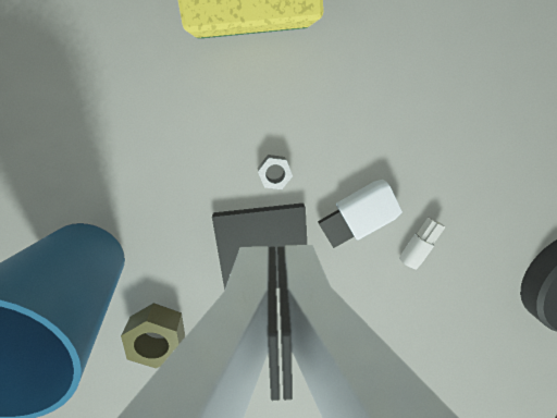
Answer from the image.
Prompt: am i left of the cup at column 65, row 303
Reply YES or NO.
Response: NO.

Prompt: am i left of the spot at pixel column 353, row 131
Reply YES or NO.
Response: YES.

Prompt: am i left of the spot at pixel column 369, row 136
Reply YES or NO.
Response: YES.

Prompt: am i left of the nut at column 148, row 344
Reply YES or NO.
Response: NO.

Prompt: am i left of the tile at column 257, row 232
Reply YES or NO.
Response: NO.

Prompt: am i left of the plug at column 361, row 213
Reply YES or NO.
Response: YES.

